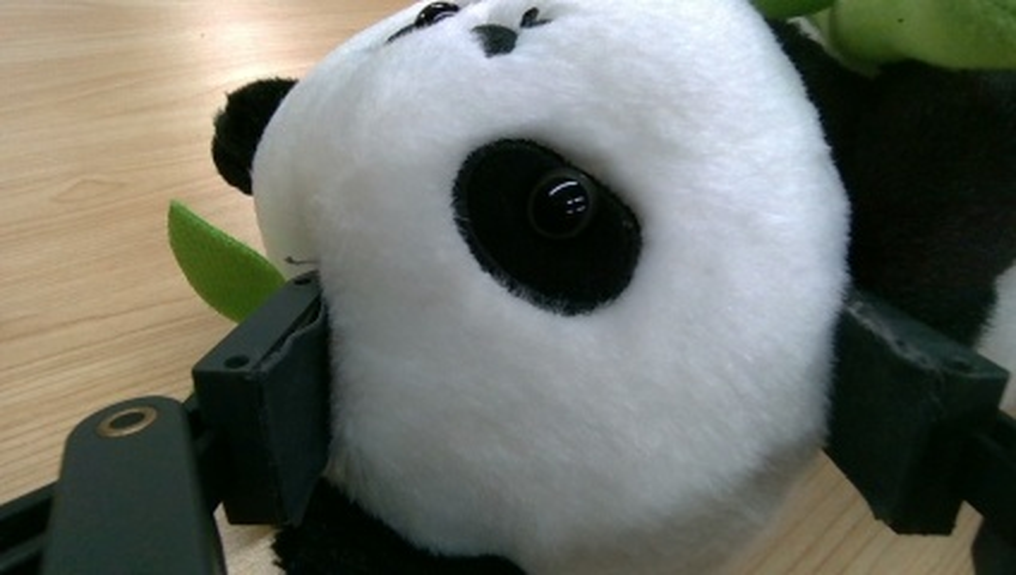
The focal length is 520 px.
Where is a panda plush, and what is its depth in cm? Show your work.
Pixel: (540, 173)
Edge pixels: (324, 287), (842, 287)
Size in the image = 842 - 324 = 518 px
Physical size ≈ 7.6 cm
Depth = focal length × physical size / size in the image = 520 × 7.6 / 518 = 7.6 cm
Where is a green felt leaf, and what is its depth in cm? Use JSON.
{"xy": [233, 279], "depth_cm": 11.2}
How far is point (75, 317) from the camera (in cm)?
14.9
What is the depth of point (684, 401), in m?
0.068
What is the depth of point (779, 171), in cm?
7.8
